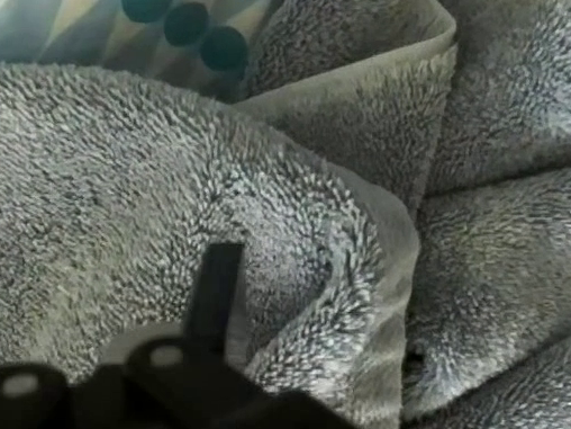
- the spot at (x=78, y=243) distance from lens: 25.9cm
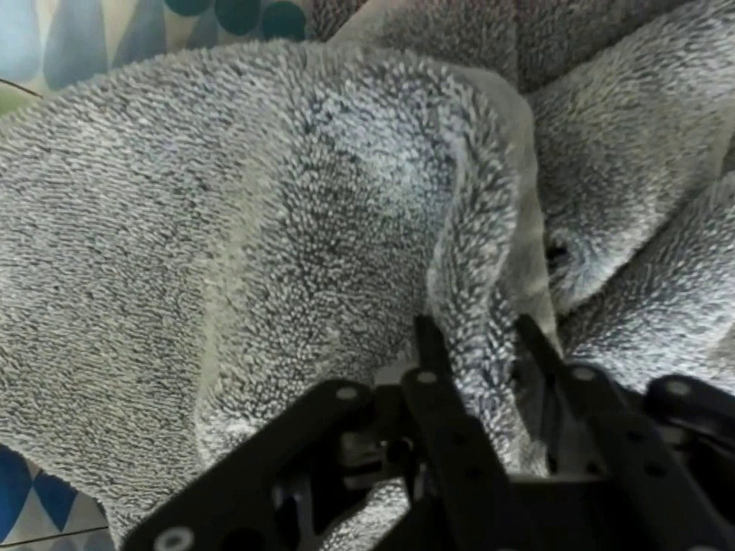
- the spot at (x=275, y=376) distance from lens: 17.8cm
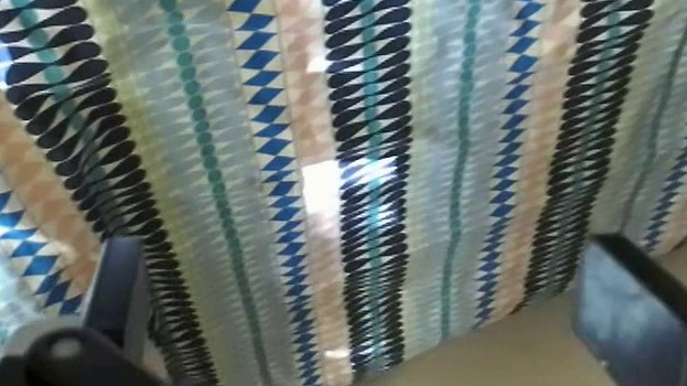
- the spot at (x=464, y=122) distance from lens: 99.8cm
